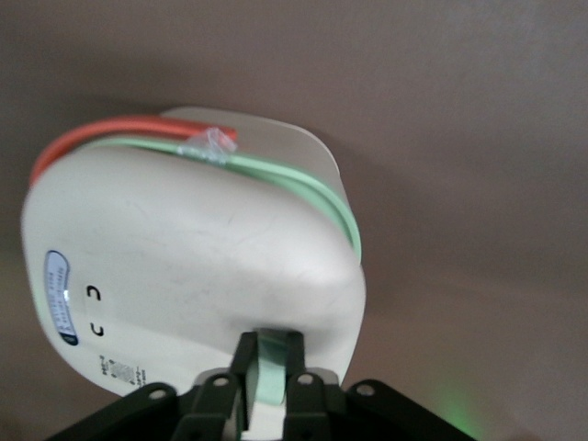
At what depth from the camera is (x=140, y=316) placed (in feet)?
0.564

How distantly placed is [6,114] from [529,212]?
52.0 centimetres

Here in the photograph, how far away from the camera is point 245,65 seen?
306mm

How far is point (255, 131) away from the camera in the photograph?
0.279 metres

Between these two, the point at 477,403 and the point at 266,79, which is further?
the point at 477,403

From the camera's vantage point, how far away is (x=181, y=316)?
16.5 centimetres

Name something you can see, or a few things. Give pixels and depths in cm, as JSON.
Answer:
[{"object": "cooker", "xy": [184, 248], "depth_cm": 15.0}, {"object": "pale green button", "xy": [270, 373], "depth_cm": 15.4}]

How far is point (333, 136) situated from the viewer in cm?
33.1

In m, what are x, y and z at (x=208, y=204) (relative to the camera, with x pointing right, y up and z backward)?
(-0.038, 0.007, -0.149)

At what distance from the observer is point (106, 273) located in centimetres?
16.8

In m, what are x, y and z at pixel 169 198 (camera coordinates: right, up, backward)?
(-0.055, 0.009, -0.151)

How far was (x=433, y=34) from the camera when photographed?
29.0cm

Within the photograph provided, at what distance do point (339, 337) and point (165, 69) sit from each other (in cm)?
27.6

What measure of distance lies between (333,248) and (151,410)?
88 millimetres

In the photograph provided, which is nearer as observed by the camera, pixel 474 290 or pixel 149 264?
pixel 149 264

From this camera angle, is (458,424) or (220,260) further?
(458,424)

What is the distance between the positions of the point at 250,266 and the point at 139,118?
0.109m

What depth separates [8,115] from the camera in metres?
0.332
